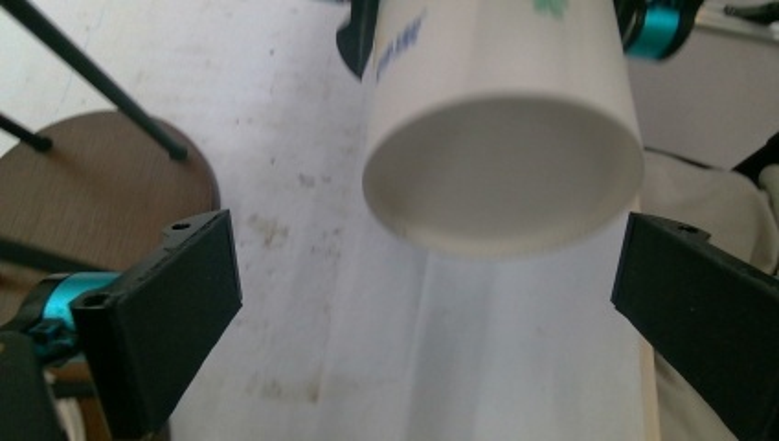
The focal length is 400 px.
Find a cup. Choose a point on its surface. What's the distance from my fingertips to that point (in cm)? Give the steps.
Where the fingertips would meet: pixel (423, 247), depth ~ 11.4 cm
Cup: pixel (504, 168), depth ~ 7.7 cm
Forward = object depth - fingertip depth = 7.7 - 11.4 = -3.7 cm
Right of the fingertips ~ 1.2 cm
Down from the fingertips ~ -1.8 cm
Total distance = sqrt(forward**2 + right**2 + down**2) = sqrt((-3.7)**2 + 1.2**2 + (-1.8)**2) = 4.3 cm
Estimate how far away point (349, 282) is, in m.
0.18
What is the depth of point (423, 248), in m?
0.19
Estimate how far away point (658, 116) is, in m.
1.00
